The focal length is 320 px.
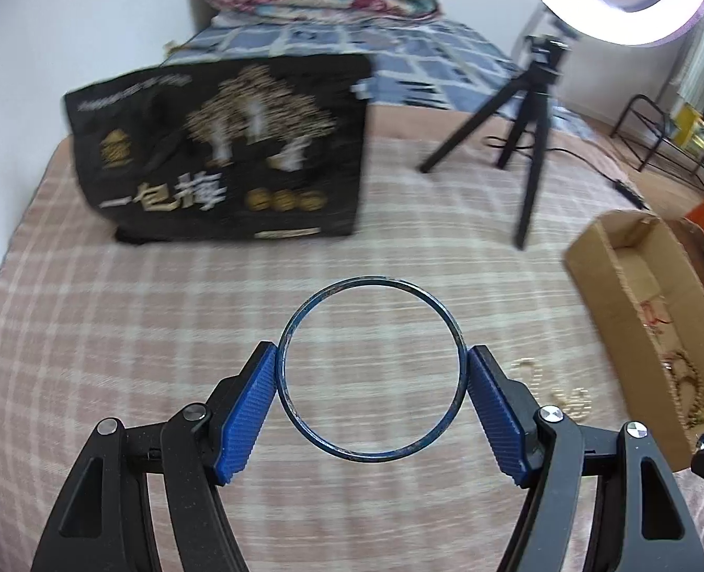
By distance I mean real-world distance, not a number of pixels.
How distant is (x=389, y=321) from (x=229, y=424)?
0.205 m

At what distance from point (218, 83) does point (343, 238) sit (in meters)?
0.186

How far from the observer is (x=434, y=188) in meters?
0.361

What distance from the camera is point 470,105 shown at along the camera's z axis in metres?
0.537

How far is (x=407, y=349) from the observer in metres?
0.256

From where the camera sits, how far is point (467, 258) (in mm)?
309

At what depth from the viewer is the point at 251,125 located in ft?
0.628

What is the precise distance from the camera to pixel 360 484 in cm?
19.8

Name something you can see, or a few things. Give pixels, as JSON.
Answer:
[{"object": "blue bangle", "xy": [370, 370]}]

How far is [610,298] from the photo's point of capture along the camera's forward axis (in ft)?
0.793

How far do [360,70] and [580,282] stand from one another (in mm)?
305

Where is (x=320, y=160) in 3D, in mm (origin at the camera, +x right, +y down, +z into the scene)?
(-23, -90, 218)

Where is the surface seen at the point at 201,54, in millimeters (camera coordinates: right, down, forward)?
(-421, -613, 634)

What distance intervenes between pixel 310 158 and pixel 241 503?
0.830 ft

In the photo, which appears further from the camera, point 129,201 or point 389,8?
point 389,8

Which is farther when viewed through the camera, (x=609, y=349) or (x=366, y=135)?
(x=609, y=349)

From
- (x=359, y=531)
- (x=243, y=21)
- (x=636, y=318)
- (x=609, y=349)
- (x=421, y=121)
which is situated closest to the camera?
(x=359, y=531)

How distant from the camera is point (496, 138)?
44.3 centimetres
